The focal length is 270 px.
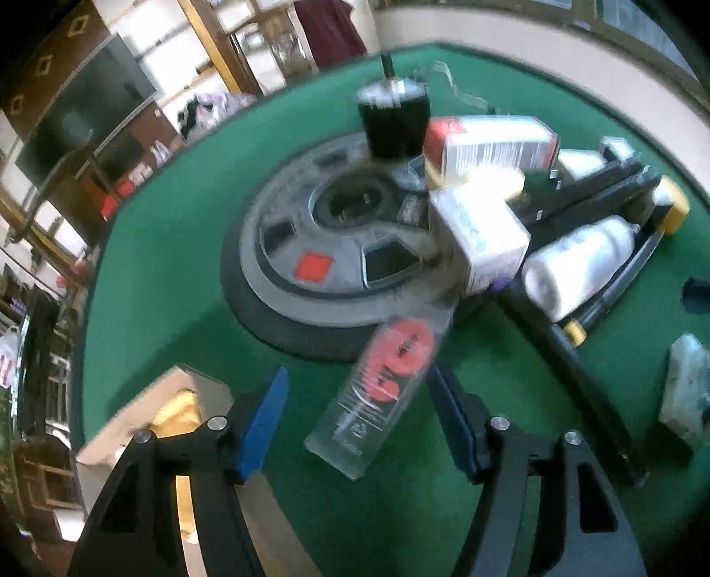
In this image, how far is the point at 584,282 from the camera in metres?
0.09

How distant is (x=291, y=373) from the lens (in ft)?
0.46

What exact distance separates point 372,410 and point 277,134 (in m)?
0.32

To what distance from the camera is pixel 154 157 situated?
1351 millimetres

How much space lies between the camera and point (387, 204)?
175 millimetres

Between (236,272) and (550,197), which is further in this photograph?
(236,272)

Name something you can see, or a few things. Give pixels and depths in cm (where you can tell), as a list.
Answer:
- cardboard box (147, 422)
- grey round plate (329, 235): 17.4 cm

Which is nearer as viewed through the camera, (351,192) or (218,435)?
(218,435)

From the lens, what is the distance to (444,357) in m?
0.12

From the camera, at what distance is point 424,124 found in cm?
16.2

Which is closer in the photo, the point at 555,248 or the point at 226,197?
the point at 555,248

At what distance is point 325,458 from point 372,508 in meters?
0.03

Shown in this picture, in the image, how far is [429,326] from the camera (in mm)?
131

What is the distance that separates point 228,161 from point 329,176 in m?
0.17

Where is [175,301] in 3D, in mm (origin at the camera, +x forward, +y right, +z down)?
(192, -152, 0)

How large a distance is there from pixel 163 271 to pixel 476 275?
10.42 inches

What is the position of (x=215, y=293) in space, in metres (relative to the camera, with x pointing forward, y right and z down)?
(0.181, -0.104, -0.006)

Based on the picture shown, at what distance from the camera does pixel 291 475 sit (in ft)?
0.37
